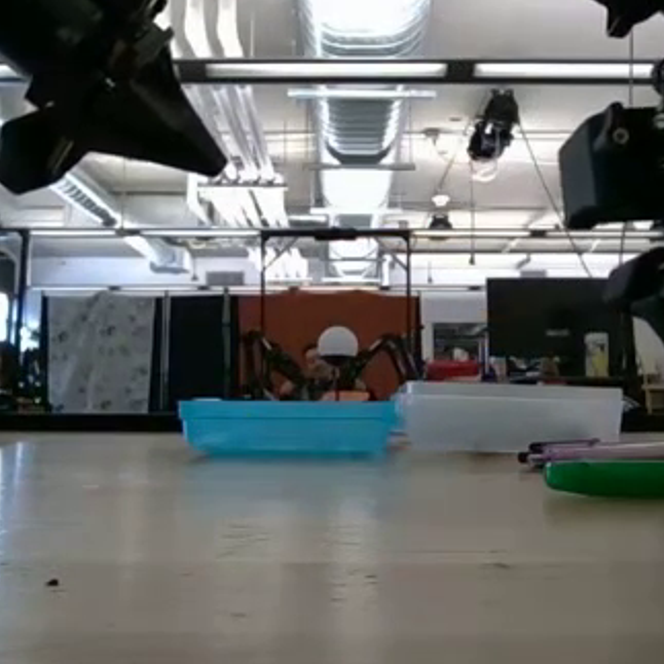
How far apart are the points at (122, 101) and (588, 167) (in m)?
0.245
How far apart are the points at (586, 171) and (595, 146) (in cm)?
1.0
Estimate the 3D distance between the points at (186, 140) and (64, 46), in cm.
7.5
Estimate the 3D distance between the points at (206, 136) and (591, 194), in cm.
24.1
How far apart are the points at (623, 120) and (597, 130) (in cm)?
1.0
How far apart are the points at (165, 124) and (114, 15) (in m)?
0.058
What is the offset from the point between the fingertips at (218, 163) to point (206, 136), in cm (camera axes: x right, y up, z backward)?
-0.6, 1.4, 0.8
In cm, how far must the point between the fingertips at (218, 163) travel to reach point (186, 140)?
2.8
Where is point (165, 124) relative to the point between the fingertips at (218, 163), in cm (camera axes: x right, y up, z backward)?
-2.3, 1.3, 3.4
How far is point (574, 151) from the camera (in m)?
0.243
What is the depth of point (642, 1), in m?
0.229
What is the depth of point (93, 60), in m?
0.355
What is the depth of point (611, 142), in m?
0.222
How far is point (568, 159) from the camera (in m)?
0.251
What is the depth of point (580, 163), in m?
0.238
